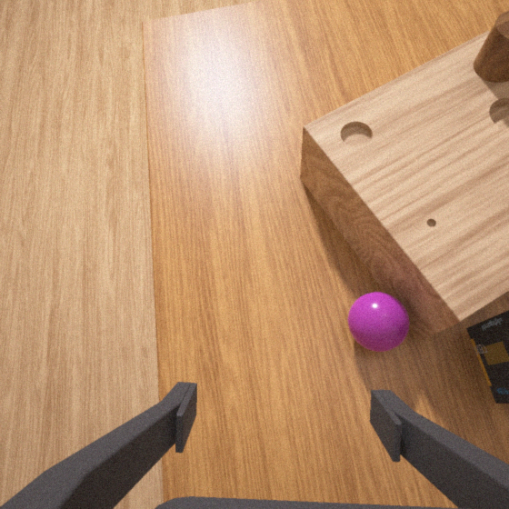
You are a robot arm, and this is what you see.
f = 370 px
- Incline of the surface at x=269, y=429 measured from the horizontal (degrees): 0°
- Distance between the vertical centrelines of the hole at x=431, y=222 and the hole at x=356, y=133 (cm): 8.6 centimeters
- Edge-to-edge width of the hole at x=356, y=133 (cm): 2.4 centimeters
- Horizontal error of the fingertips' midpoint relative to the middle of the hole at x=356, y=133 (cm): 19.5 centimeters
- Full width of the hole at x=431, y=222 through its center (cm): 0.6 centimeters
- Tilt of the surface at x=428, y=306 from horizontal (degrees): 90°
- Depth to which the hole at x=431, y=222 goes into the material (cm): 0.4 centimeters
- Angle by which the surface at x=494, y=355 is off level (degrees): 90°
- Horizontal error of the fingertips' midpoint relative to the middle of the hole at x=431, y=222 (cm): 14.9 centimeters
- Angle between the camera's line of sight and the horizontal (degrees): 68°
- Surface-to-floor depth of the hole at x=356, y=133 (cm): 0.6 centimeters
